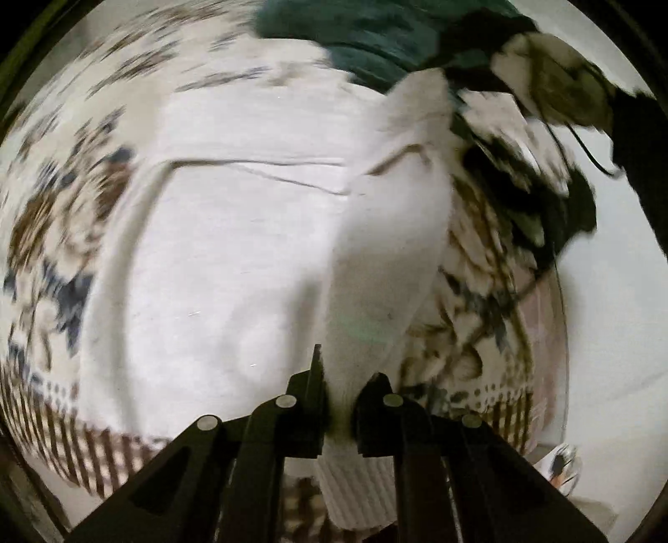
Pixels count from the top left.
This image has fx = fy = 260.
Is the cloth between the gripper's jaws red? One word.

White

What is the distance between the camera and pixel (266, 272)?

0.241 meters

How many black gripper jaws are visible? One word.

Two

Checking: how far is the white garment at pixel (234, 234) from my camera right now?

0.246 meters

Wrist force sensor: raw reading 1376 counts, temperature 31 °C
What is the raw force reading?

1376 counts

I need the actual distance from the white garment at pixel (234, 234) to pixel (241, 108), not the on-screen one.

0.228 meters

Pixel (299, 240) to pixel (151, 276), how far?

0.162 meters

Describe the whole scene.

A black gripper reaches over a white knit garment with a long sleeve, which lies on a cream fabric with a floral print and a brown checked border. Dark green cloth lies at the top, and a dark arm-like shape with a cord is at the upper right.

